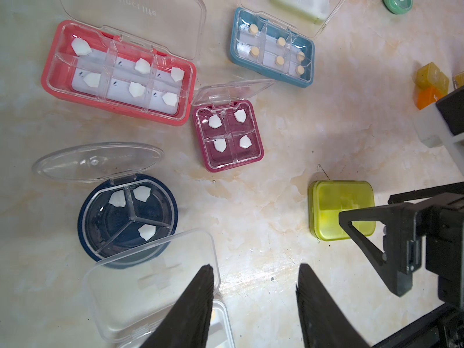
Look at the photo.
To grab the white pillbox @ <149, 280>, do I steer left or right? left
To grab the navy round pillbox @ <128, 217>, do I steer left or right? left
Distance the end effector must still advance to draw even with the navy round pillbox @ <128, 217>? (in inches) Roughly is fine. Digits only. 3
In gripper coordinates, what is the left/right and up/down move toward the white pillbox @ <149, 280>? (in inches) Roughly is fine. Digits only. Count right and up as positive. (-4, -3)
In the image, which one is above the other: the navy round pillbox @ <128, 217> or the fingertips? the navy round pillbox @ <128, 217>
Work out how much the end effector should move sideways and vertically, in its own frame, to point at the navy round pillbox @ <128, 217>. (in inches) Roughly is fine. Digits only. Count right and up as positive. (-4, -1)
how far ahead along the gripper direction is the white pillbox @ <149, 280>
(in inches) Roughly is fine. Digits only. 2
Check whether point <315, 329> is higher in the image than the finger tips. no
